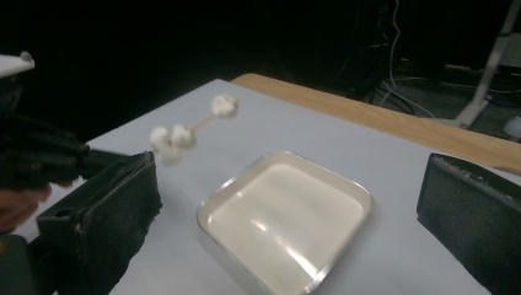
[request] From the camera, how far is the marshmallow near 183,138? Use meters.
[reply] Roughly 0.215 meters
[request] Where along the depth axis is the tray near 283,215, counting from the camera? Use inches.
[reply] Roughly 11.6 inches
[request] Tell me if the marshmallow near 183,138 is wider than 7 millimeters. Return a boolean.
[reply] True
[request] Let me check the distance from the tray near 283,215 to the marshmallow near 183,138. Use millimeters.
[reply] Roughly 144 millimeters
